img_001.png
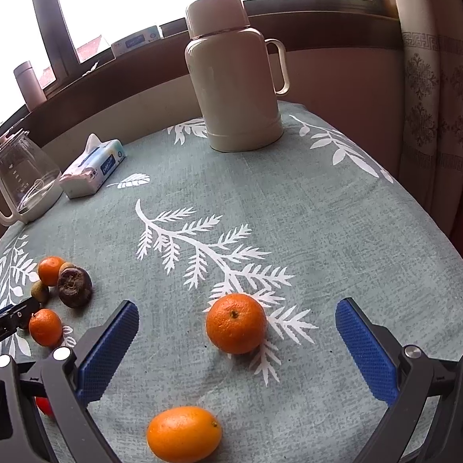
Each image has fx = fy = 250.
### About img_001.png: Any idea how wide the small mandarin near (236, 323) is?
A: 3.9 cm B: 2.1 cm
A

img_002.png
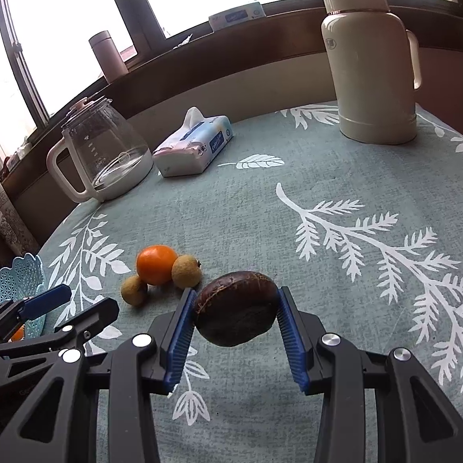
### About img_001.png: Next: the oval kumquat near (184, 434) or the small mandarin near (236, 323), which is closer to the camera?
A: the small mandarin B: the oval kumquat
B

